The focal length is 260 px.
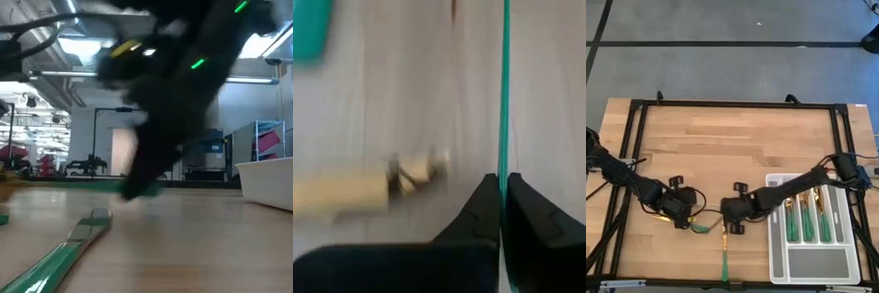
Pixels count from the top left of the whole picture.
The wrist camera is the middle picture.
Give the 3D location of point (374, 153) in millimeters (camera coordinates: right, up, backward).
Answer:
(-26, -3, -112)

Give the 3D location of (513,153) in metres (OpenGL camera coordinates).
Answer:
(0.031, -0.003, -0.109)

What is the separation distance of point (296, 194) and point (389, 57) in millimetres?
67

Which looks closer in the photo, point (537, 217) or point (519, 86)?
point (537, 217)

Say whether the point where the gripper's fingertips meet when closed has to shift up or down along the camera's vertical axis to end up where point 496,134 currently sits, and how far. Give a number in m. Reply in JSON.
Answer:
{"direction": "up", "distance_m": 0.024}

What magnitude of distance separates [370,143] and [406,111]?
2.0 cm

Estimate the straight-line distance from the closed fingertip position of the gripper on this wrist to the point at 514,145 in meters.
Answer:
0.020

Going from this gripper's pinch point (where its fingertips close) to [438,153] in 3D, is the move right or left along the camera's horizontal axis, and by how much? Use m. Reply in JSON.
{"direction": "left", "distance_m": 0.027}

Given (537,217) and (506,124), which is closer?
(537,217)

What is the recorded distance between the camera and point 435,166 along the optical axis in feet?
0.360

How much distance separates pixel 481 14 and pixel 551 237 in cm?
10.2

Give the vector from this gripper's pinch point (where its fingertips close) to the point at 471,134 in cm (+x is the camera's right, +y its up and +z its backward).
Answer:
(-1.3, 2.4, -0.5)

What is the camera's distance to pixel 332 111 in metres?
0.116

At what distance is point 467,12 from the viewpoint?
12.0 cm

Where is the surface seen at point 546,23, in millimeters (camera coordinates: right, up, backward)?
(50, 57, -117)

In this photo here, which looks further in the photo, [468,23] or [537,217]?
[468,23]

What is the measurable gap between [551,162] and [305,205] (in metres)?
0.100

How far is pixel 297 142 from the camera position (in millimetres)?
115

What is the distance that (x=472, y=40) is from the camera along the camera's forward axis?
0.385 ft

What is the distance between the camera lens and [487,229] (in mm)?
64

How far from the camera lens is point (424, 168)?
0.109 metres

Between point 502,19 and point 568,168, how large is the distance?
73mm

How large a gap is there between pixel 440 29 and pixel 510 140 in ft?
0.191

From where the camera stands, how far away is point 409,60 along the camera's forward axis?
0.118m

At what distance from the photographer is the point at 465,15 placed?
0.119 meters
